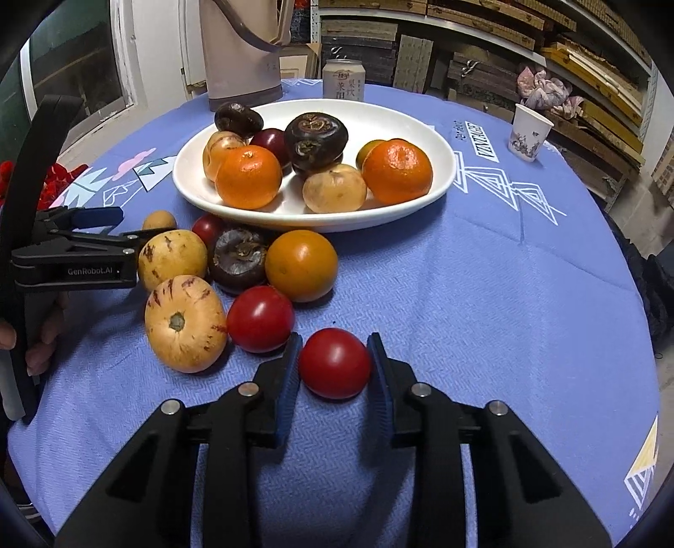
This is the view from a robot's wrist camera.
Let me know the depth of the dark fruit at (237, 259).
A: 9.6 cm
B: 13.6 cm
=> B
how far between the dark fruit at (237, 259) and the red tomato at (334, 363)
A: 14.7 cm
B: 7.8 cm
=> B
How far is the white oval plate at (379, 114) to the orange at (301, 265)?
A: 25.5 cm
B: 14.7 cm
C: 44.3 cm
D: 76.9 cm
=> A
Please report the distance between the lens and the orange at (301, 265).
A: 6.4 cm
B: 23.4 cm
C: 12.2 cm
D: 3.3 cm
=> C
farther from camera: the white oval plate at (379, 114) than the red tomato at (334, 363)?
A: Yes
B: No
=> A
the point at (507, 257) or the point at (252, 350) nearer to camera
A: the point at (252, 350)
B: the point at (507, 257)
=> A
